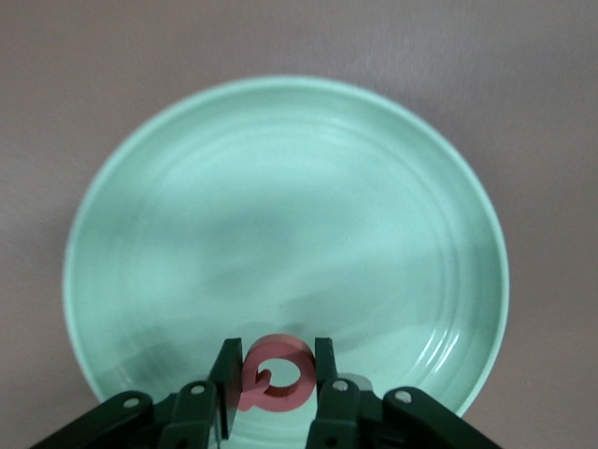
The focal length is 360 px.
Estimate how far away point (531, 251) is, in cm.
18.1
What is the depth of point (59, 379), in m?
0.193
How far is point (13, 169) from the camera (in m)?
0.171
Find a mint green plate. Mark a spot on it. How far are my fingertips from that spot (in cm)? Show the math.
Where the fingertips would meet: pixel (277, 357), depth: about 16.4 cm
Mint green plate: pixel (295, 206), depth: about 17.2 cm
Forward = object depth - fingertip depth = 17.2 - 16.4 = 0.8 cm
Right of the fingertips: about 0.8 cm
Down from the fingertips: about -6.9 cm
Total distance = sqrt(forward^2 + right^2 + down^2) = sqrt(0.8^2 + 0.8^2 + (-6.9)^2) = 7.0 cm
